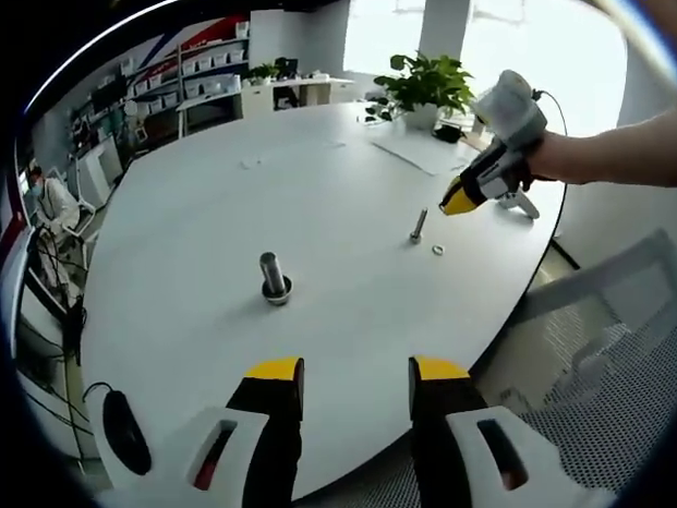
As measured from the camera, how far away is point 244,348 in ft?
0.736

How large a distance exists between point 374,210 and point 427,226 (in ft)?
0.318

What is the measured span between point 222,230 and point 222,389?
0.827ft

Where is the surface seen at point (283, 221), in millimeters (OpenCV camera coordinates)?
(-89, -52, 368)

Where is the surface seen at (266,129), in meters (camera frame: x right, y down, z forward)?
(-0.274, -0.463, 0.742)

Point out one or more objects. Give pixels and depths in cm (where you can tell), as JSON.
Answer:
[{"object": "black mouse", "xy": [127, 428]}, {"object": "washer", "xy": [437, 250], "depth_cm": 33.6}, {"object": "white round table", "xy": [317, 177], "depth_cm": 47.2}, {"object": "mesh chair", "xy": [609, 363]}, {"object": "small threaded stud", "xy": [419, 225], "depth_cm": 33.0}, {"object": "potted plant", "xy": [425, 85], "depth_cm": 65.5}]

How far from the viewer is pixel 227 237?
1.121 feet

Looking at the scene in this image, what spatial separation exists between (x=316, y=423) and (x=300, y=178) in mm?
438

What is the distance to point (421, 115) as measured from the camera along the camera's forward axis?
0.788 metres

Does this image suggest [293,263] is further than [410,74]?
No

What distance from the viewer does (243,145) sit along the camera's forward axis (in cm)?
62.6

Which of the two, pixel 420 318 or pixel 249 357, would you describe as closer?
pixel 249 357

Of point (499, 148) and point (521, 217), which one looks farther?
point (521, 217)

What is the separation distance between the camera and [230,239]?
0.338m

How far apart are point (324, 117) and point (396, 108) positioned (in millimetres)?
303

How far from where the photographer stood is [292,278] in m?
0.291

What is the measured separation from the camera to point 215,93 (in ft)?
7.369

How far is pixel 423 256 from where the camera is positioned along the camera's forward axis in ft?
1.066
